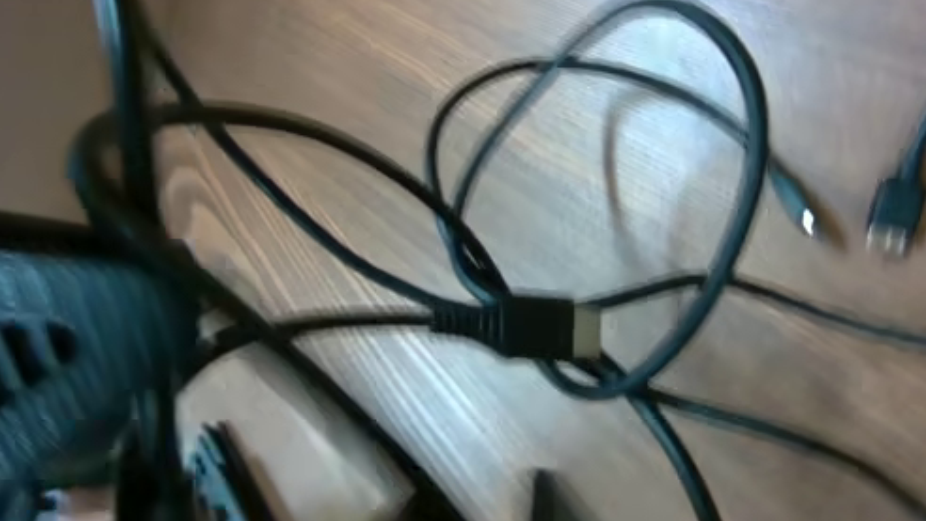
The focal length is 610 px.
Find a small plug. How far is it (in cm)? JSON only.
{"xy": [896, 211], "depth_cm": 22.1}
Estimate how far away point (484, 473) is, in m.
0.347
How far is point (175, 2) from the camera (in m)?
0.697
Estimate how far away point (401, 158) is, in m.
0.413
